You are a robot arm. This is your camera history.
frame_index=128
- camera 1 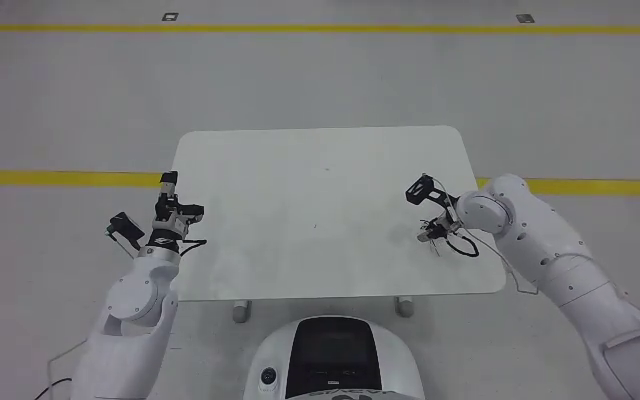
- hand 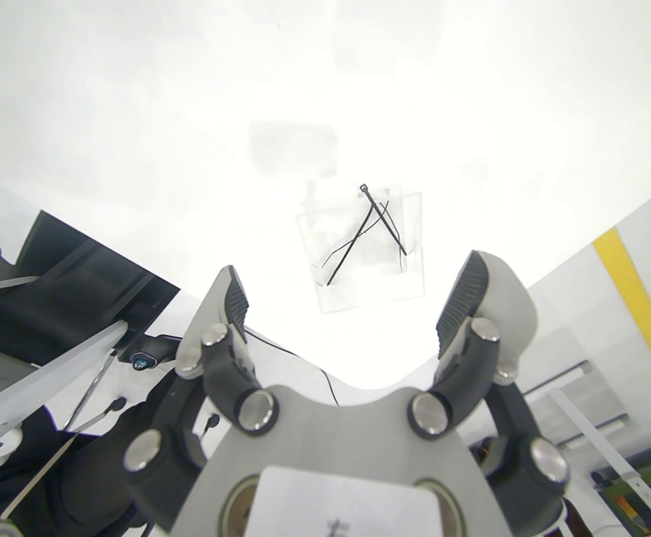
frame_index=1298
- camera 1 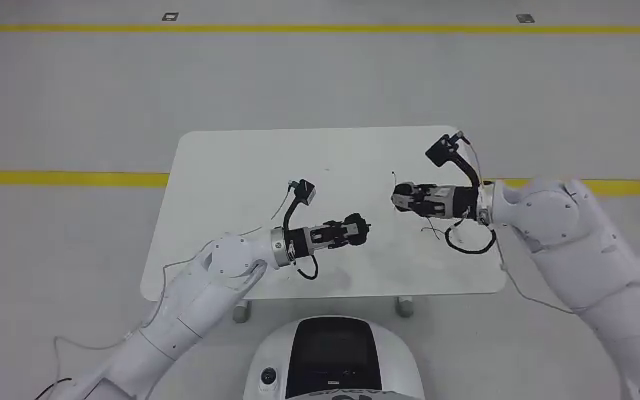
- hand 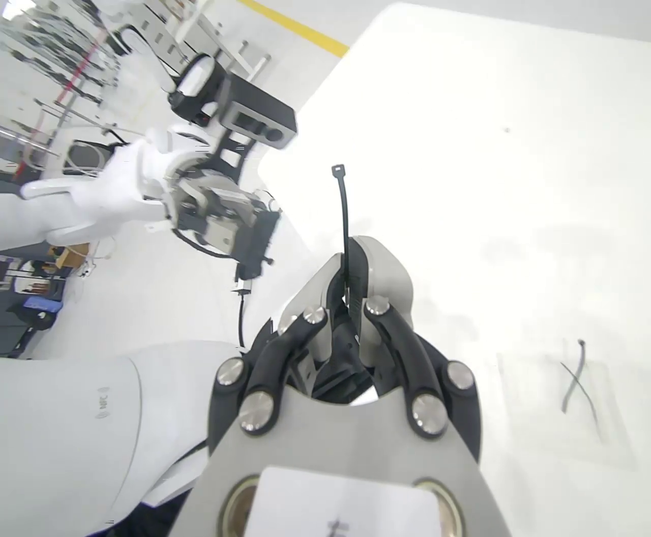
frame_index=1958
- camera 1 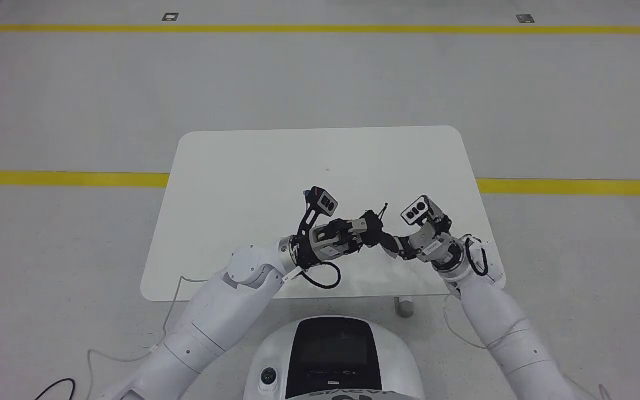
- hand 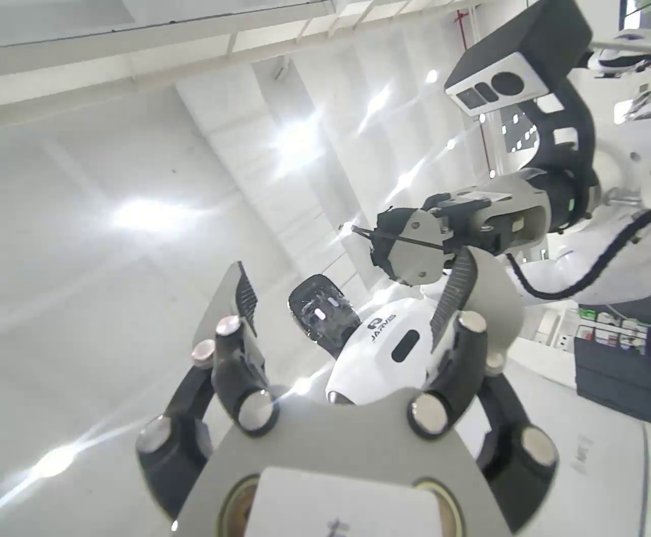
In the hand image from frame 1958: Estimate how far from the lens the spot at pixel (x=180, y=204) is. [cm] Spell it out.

three hundred forty-nine centimetres

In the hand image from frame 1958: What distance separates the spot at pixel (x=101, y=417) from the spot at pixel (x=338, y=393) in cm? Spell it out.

three hundred eighty-three centimetres

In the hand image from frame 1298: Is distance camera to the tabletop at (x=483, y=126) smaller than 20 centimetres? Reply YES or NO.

NO

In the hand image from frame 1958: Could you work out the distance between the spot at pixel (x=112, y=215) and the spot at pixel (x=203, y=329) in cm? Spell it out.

four hundred thirty-five centimetres

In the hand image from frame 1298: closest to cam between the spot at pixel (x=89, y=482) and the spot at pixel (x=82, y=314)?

the spot at pixel (x=89, y=482)

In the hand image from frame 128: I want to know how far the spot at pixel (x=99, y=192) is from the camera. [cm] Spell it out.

nineteen centimetres

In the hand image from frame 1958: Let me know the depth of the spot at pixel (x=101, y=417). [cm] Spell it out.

two hundred fifty-five centimetres

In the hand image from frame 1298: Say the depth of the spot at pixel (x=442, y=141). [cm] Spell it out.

forty-three centimetres

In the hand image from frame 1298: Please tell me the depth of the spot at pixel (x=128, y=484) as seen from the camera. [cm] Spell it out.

thirty centimetres

